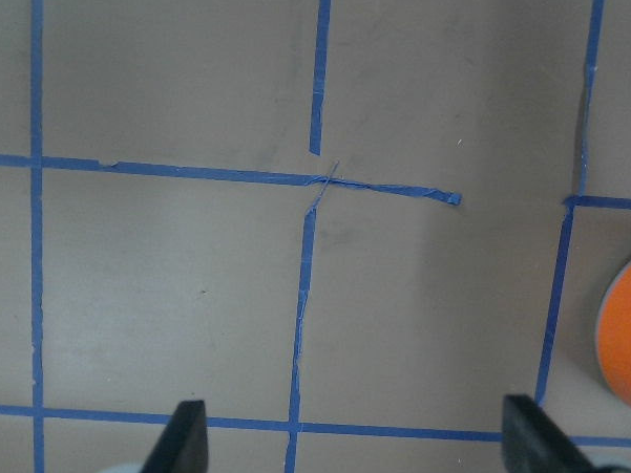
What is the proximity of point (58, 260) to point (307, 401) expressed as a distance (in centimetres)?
26.4

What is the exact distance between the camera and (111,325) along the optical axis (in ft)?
1.481

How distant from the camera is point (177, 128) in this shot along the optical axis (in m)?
0.425

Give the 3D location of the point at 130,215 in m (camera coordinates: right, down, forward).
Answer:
(-0.165, -0.019, 0.436)

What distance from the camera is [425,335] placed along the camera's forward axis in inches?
18.15

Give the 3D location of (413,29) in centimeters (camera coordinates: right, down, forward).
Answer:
(8.4, -17.8, 41.8)

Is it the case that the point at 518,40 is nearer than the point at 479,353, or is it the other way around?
the point at 518,40

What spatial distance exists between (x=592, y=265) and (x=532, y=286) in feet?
0.193

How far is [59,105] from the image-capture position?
0.419 m

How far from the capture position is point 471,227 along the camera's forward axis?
44.6cm

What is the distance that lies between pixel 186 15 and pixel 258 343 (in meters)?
0.297

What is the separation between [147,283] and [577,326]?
40.6cm

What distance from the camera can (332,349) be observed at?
46.1 cm

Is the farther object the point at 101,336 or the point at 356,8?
the point at 101,336

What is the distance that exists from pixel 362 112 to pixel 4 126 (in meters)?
0.312

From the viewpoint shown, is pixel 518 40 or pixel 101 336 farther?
pixel 101 336

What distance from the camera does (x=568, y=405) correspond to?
476 mm

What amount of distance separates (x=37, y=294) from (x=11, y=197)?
0.295 feet

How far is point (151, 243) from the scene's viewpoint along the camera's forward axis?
440 mm

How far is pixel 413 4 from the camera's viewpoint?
41.4 cm

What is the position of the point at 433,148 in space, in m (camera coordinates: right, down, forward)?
(0.105, -0.079, 0.434)
